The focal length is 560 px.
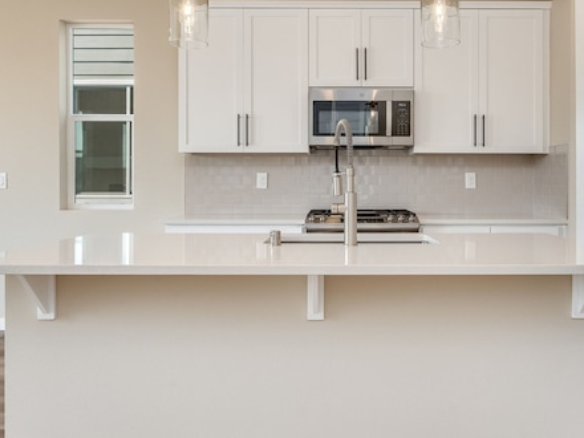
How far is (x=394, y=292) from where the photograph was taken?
1.82m

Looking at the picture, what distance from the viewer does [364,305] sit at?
72.4 inches

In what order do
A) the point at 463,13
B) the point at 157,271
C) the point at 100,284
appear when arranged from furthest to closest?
the point at 463,13
the point at 100,284
the point at 157,271

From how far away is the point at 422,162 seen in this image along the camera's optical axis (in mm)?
4002

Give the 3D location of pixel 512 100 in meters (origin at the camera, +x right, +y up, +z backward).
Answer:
(1.49, 0.80, -3.62)

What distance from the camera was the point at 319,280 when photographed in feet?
5.87

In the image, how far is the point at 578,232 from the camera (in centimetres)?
329

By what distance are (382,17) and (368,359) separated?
2.55 m

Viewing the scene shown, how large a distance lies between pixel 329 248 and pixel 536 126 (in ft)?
7.93

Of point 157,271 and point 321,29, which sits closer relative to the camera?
point 157,271

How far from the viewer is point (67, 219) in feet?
13.9

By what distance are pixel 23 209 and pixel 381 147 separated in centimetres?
262

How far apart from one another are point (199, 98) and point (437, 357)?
2534 mm

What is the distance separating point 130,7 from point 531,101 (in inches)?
114

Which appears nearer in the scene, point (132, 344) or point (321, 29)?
point (132, 344)

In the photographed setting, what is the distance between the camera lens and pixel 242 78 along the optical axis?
371 cm

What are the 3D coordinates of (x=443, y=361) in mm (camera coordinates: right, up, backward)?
(498, -466, -1827)

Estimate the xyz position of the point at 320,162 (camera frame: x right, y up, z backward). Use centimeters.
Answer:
(21, 41, -403)

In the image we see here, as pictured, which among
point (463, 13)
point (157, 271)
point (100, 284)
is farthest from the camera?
point (463, 13)

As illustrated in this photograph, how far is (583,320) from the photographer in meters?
1.76

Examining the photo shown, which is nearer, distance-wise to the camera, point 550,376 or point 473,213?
point 550,376

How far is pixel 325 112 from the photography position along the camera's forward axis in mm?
3648

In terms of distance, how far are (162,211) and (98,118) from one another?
874 mm
